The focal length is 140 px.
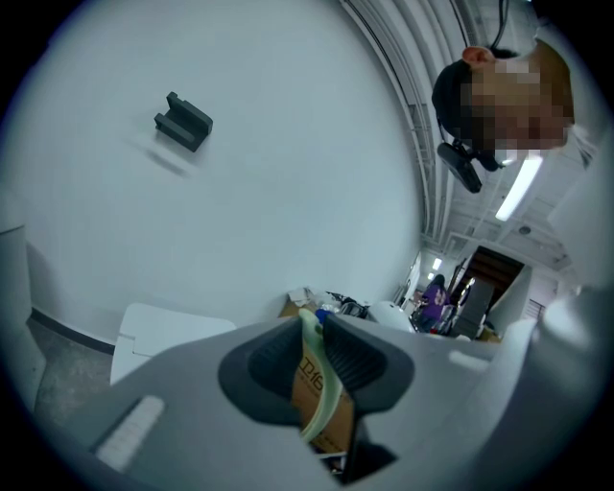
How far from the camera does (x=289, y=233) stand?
0.713m

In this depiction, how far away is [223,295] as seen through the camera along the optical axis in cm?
58.6

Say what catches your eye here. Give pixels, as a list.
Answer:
- small dark grey hook (183,122)

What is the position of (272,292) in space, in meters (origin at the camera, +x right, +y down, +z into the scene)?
(-0.206, 0.263, 0.764)

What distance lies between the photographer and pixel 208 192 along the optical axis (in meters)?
0.438

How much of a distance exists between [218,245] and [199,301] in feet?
0.896

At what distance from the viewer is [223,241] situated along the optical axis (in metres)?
0.525

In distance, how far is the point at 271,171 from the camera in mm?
560

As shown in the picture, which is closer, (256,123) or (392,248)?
(256,123)

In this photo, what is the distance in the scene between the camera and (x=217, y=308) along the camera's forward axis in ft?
1.906

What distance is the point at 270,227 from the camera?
638 mm

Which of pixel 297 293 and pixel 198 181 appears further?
pixel 297 293

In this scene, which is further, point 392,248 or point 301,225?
point 392,248

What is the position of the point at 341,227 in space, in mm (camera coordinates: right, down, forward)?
(209, -122, 961)

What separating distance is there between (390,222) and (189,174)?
1.756 metres

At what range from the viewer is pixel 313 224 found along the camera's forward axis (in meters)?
0.793

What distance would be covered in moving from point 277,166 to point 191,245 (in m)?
0.474

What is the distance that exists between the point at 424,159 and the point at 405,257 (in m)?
1.796
